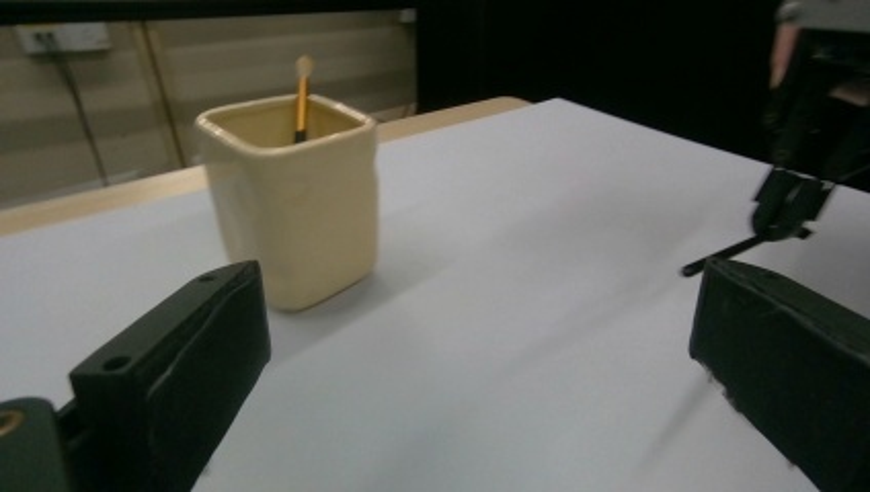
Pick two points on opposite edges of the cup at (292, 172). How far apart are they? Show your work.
Physical size ≈ 13.0 cm
Opposite edges: (251, 101), (354, 281)
Size in pixels = √((354 − 251)² + (281 − 101)²) = 207 px
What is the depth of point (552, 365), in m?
0.260
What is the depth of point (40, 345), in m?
0.251
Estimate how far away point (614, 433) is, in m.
0.225
